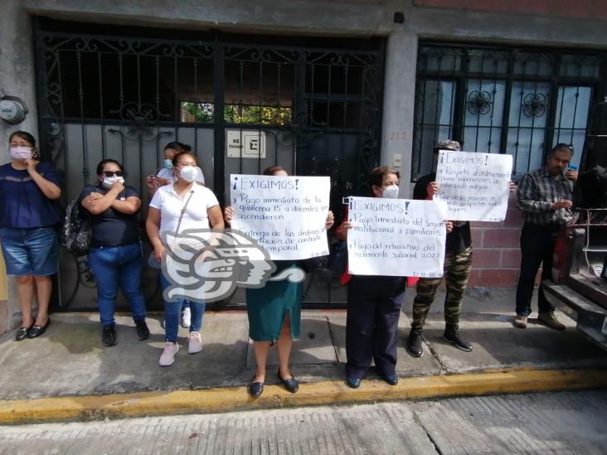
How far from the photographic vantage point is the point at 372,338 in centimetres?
335

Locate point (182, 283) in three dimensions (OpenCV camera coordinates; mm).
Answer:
(-1041, 486, 3561)

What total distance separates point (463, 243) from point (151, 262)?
9.20 ft

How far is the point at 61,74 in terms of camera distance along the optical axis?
4.24 m

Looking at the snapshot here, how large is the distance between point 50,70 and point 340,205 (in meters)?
3.25

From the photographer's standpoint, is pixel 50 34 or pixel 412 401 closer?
pixel 412 401

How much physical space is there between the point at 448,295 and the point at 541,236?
120cm

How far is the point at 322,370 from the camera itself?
3.52 m

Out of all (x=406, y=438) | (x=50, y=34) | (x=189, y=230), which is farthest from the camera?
(x=50, y=34)

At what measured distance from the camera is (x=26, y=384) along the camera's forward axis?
10.6 ft

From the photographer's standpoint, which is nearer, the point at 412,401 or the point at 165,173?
the point at 412,401

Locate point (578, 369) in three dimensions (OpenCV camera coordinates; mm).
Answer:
(2415, 1246, 3625)

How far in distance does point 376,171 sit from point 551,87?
2903mm

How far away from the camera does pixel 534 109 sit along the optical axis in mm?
4676

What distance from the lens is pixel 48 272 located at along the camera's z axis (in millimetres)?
3926

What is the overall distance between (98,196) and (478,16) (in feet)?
13.5

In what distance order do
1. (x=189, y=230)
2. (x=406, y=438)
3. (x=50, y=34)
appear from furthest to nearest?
(x=50, y=34) → (x=189, y=230) → (x=406, y=438)

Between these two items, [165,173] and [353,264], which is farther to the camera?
[165,173]

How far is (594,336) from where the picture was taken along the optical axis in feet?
10.6

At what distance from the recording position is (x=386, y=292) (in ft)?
10.4

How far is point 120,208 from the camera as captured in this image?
11.7ft

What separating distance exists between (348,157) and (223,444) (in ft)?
9.97

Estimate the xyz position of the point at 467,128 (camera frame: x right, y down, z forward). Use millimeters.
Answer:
(1845, -1111, 4648)
